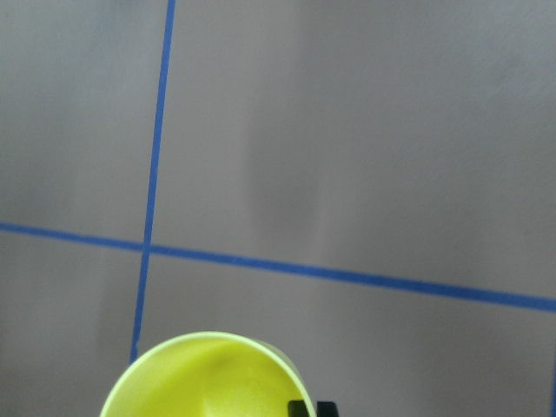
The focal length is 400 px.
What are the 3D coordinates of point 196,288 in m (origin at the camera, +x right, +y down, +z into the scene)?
(-0.087, 0.087, 0.427)

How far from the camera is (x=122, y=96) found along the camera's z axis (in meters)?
0.485

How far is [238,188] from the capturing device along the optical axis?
0.422 m

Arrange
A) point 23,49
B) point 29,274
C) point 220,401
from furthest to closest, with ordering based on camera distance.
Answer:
1. point 23,49
2. point 29,274
3. point 220,401

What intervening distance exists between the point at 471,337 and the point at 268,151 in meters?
0.253

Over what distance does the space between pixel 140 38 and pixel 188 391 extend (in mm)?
425

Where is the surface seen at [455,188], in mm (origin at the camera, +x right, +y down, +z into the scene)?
(155, -17, 351)

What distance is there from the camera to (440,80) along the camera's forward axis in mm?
363

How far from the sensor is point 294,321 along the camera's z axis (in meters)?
0.388

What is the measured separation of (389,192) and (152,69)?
310 millimetres

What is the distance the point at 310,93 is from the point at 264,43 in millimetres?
79

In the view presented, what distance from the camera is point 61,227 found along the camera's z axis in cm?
50.0

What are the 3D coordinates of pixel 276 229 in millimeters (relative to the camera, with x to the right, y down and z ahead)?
(-2, 23, 403)

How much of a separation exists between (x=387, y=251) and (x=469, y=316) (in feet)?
0.279

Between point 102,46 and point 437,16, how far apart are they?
15.46 inches

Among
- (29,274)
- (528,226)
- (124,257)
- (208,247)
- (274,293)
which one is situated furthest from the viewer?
(29,274)

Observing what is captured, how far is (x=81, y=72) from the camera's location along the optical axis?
51.1 cm

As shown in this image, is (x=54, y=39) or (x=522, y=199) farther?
(x=54, y=39)

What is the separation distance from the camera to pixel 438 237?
35.2 cm

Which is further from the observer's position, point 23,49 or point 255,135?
point 23,49

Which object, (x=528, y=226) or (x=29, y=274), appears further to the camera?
(x=29, y=274)

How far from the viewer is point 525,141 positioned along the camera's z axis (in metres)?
0.336

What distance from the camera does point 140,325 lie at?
0.446 meters
